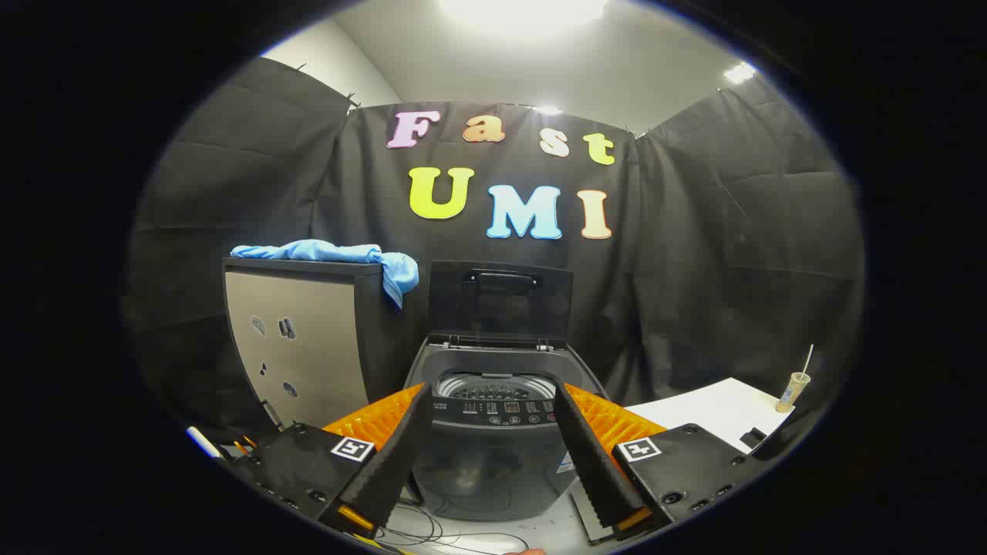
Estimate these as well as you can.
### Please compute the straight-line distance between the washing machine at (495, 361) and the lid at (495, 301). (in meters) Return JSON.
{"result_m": 0.167}

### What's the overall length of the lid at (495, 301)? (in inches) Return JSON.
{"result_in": 13.9}

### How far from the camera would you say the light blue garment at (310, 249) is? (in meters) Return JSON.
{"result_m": 0.336}

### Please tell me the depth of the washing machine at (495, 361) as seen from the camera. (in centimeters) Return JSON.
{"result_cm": 59.2}

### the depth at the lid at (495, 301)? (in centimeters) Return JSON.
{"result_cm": 61.1}

